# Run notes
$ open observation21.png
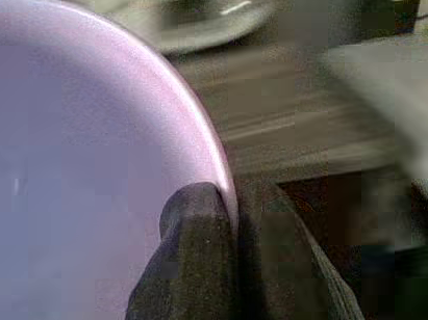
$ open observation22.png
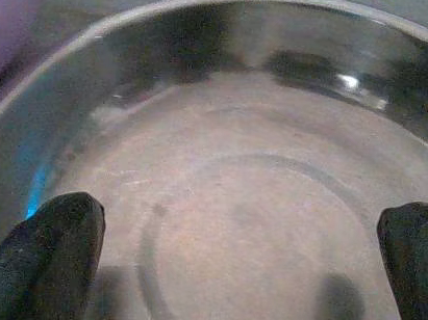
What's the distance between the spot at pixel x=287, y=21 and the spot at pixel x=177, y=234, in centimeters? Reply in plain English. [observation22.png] Straight line: 7.6 centimetres.
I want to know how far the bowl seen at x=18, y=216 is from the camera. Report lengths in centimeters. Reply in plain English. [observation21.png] 13.5 centimetres.
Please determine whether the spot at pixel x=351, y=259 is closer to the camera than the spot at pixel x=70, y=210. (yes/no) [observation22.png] No.
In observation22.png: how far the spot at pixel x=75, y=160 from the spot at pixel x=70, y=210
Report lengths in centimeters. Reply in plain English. Roughly 5.1 centimetres.
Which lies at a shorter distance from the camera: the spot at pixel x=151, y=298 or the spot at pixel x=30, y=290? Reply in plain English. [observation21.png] Going with the spot at pixel x=151, y=298.
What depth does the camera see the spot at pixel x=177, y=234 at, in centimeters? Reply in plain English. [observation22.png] 12.4 centimetres or so.
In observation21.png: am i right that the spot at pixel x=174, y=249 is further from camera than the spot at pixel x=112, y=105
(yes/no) No.
